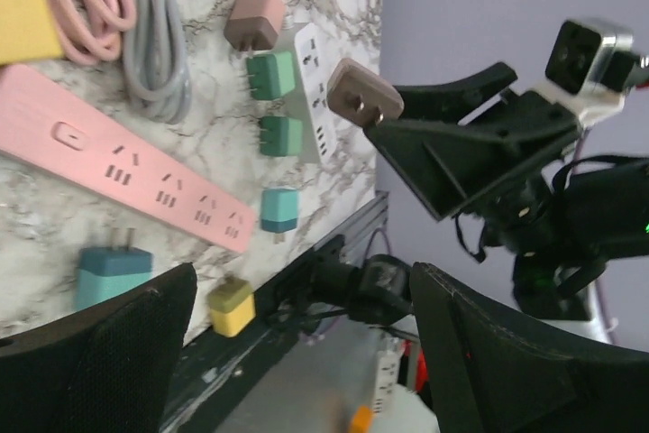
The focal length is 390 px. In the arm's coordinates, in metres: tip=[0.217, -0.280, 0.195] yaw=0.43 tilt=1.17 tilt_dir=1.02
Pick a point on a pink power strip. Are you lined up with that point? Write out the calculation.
Pink power strip: pixel (27, 117)
Where the gripper would land if it went straight down: (27, 205)
Error right in the picture: about -0.003 m
Error up in the picture: about 0.051 m
Picture right, in the arm's axes = (cos(yaw), sin(yaw)) = (cos(0.43), sin(0.43)) = (0.909, 0.417)
Picture up, in the arm's axes = (-sin(yaw), cos(yaw)) = (-0.417, 0.909)
Move = error right * picture right + error up * picture up = -0.003 * (0.909, 0.417) + 0.051 * (-0.417, 0.909) = (-0.024, 0.045) m
Target = tip + move = (0.217, -0.280) + (-0.024, 0.045) = (0.193, -0.235) m
Distance to move = sqrt((-0.024)^2 + 0.045^2) = 0.051 m
Lined up (within 0.02 m)? 0.051 >= 0.02, so no
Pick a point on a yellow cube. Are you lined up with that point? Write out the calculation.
Yellow cube: pixel (232, 298)
Where the gripper would land if it went straight down: (27, 205)
Error right in the picture: about 0.140 m
Error up in the picture: about -0.128 m
Picture right, in the arm's axes = (cos(yaw), sin(yaw)) = (cos(0.43), sin(0.43)) = (0.909, 0.417)
Picture up, in the arm's axes = (-sin(yaw), cos(yaw)) = (-0.417, 0.909)
Move = error right * picture right + error up * picture up = 0.140 * (0.909, 0.417) + (-0.128) * (-0.417, 0.909) = (0.181, -0.058) m
Target = tip + move = (0.217, -0.280) + (0.181, -0.058) = (0.398, -0.338) m
Distance to move = sqrt(0.181^2 + (-0.058)^2) = 0.190 m
Lined up (within 0.02 m)? 0.190 >= 0.02, so no
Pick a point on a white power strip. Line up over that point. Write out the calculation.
White power strip: pixel (297, 40)
Where the gripper would land if it went straight down: (27, 205)
Error right in the picture: about 0.255 m
Error up in the picture: about 0.108 m
Picture right, in the arm's axes = (cos(yaw), sin(yaw)) = (cos(0.43), sin(0.43)) = (0.909, 0.417)
Picture up, in the arm's axes = (-sin(yaw), cos(yaw)) = (-0.417, 0.909)
Move = error right * picture right + error up * picture up = 0.255 * (0.909, 0.417) + 0.108 * (-0.417, 0.909) = (0.187, 0.205) m
Target = tip + move = (0.217, -0.280) + (0.187, 0.205) = (0.404, -0.075) m
Distance to move = sqrt(0.187^2 + 0.205^2) = 0.277 m
Already lined up (within 0.02 m)? 0.277 >= 0.02, so no
